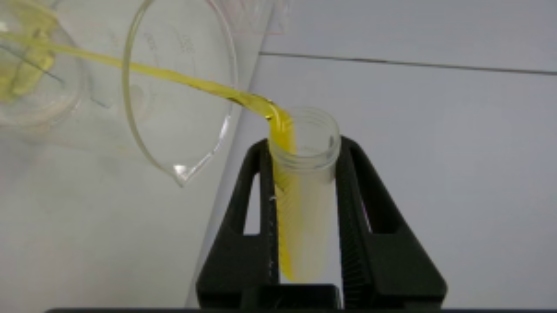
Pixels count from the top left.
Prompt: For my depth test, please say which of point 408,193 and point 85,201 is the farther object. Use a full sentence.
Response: Of point 408,193 and point 85,201, the one with the larger depth is point 408,193.

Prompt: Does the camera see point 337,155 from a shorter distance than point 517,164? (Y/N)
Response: Y.

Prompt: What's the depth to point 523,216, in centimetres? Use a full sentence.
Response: Point 523,216 appears at a camera distance of 31.9 cm.

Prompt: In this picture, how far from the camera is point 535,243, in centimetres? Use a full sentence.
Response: Point 535,243 is at a depth of 30.9 cm.

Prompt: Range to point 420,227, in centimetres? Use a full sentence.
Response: The distance between the lens and point 420,227 is 33.7 cm.

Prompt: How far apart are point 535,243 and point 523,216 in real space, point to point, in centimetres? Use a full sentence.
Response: Taking depth into account, point 535,243 and point 523,216 are 3.0 cm apart.

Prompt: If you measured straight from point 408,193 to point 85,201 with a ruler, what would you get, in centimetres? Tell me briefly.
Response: Straight-line distance, point 408,193 to point 85,201: 33.4 cm.

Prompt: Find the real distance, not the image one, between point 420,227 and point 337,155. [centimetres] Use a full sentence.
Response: A string stretched from point 420,227 to point 337,155 would measure 25.0 cm.

